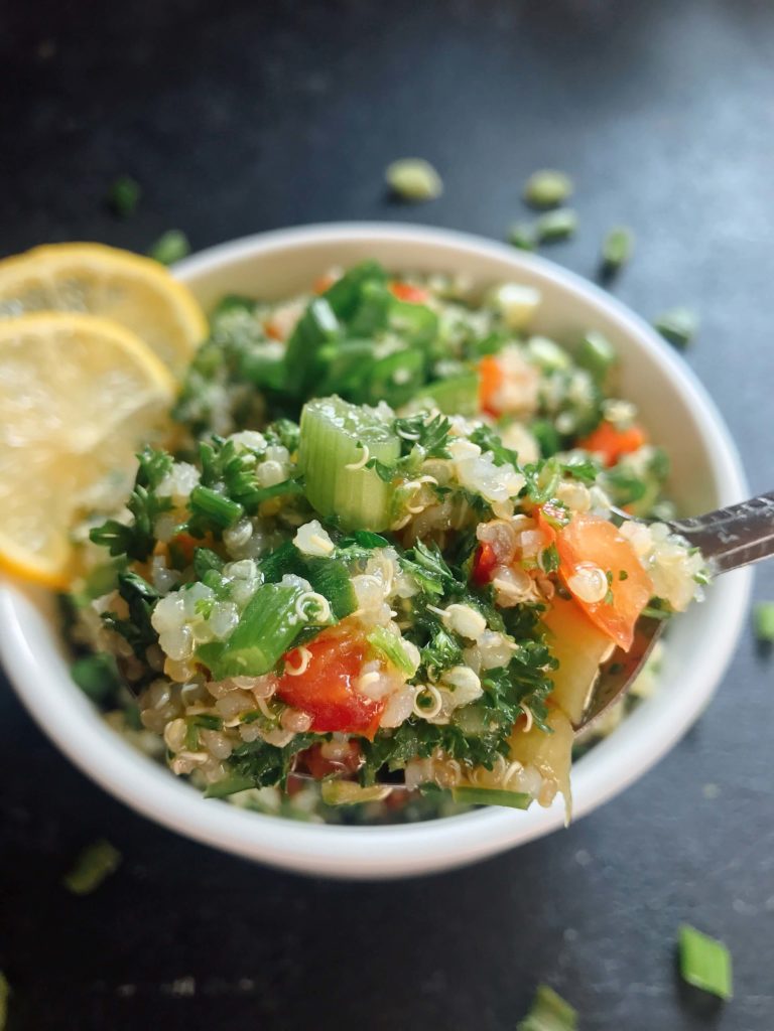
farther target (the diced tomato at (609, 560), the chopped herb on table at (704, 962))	chopped herb on table
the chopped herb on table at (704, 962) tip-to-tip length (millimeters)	11
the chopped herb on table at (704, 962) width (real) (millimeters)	7
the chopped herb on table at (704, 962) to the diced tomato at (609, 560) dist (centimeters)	5.9
